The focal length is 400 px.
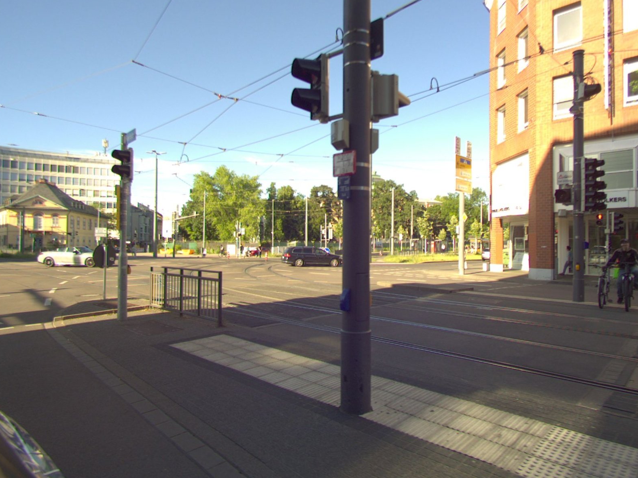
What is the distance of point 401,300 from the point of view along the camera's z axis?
36.0 feet

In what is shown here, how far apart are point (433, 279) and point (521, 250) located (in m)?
11.5

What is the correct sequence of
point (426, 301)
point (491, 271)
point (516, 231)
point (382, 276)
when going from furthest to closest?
point (516, 231) → point (491, 271) → point (382, 276) → point (426, 301)

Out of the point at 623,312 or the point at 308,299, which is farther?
the point at 308,299

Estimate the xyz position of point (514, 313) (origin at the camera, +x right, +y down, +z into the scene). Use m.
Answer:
(4.46, 1.65, 8.98)

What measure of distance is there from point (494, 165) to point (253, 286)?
56.6 feet

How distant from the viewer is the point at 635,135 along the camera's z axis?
17.1 metres

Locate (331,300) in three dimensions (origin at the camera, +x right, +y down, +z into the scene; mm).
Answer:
(370, 1664, 11202)

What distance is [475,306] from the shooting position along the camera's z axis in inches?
389

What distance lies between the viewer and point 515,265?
27.2 m

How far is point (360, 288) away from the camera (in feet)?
47.1

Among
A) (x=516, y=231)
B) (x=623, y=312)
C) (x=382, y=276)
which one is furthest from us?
(x=516, y=231)

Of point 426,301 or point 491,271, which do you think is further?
point 491,271

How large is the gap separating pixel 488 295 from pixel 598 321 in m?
4.25

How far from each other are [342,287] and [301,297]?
3432 mm

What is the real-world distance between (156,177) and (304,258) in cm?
3655

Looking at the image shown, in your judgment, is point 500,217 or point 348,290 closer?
point 348,290

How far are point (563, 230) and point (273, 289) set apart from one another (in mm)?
17695

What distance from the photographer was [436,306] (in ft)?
32.3

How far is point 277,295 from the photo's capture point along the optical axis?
39.9 feet

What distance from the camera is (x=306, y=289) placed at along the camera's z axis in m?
14.0

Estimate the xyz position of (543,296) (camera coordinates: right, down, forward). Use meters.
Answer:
(7.02, 1.75, 12.27)

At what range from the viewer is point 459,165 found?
21698 mm
